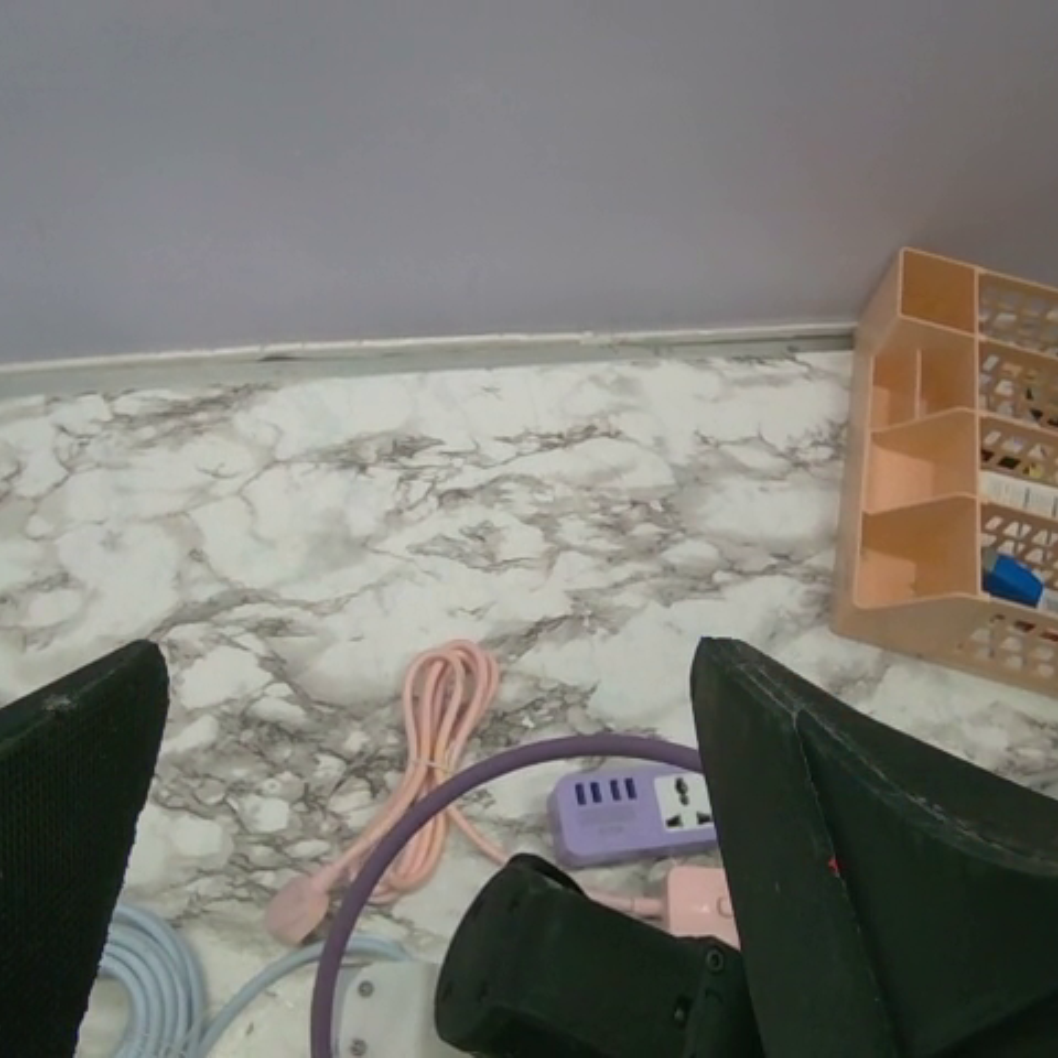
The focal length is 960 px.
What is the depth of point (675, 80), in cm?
61.9
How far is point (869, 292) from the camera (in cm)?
82.9
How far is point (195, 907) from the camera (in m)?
0.549
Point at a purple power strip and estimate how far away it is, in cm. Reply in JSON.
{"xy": [633, 814], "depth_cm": 57.1}
